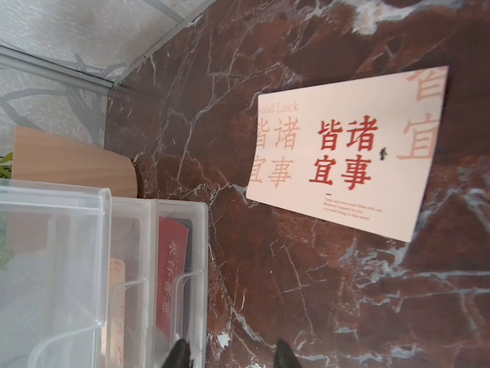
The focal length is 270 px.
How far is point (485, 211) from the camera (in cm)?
13.5
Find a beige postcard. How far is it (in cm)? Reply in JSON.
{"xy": [347, 138], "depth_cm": 19.3}
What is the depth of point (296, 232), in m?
0.22
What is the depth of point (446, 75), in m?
0.15
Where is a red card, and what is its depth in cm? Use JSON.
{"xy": [166, 252], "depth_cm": 30.1}
